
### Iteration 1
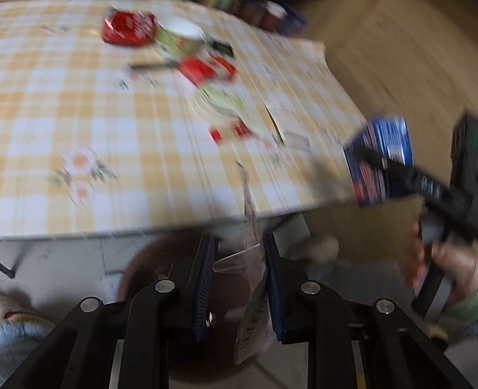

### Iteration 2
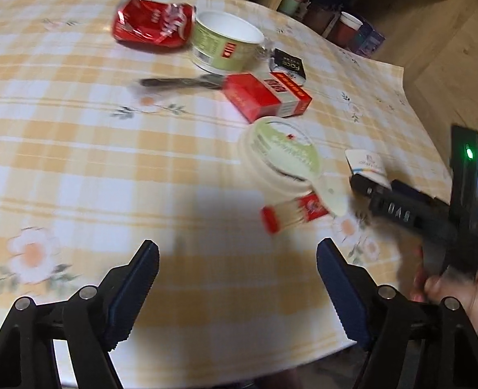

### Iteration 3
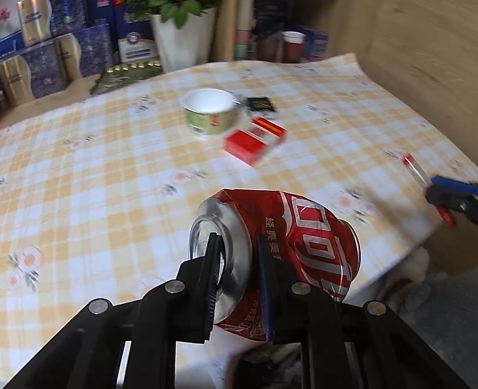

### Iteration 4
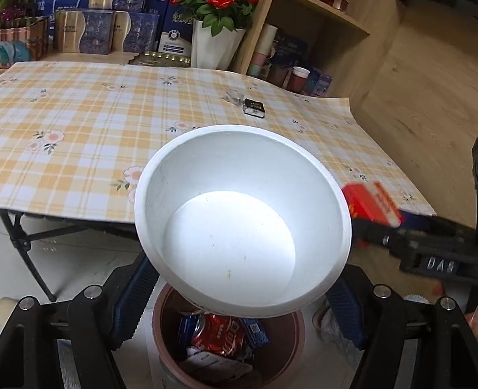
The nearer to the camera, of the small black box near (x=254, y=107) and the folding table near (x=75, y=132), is the folding table.
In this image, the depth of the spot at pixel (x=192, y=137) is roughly ten centimetres.
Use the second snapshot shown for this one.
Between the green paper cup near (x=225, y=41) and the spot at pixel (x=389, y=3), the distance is seventy-five centimetres.
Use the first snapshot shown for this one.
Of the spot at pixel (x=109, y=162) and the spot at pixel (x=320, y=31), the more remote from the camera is the spot at pixel (x=320, y=31).
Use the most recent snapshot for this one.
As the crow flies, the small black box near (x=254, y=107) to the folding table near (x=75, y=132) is forty-one centimetres.
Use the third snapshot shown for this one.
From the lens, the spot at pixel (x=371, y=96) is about fifty-nine centimetres away.
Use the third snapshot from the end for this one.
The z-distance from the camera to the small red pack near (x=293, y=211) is twenty-one centimetres.
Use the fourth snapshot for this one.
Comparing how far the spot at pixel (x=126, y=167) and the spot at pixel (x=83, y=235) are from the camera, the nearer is the spot at pixel (x=126, y=167).
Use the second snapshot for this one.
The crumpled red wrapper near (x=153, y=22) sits twenty-three centimetres from the camera.
